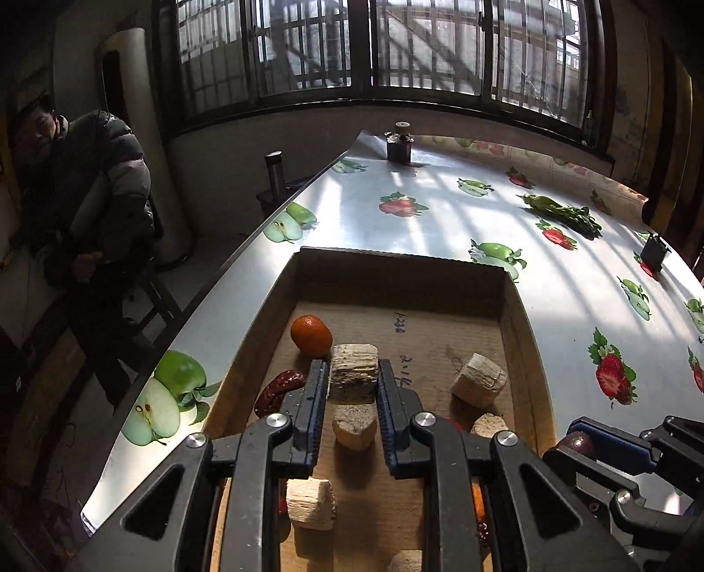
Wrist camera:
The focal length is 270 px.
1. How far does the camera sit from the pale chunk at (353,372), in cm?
10.8 cm
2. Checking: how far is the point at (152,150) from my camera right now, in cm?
114.3 cm
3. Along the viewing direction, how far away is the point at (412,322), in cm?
22.6 cm
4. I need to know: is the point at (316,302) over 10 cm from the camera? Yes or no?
Yes
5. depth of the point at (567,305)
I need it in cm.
23.3 cm
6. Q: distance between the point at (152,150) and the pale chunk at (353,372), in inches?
72.8 in
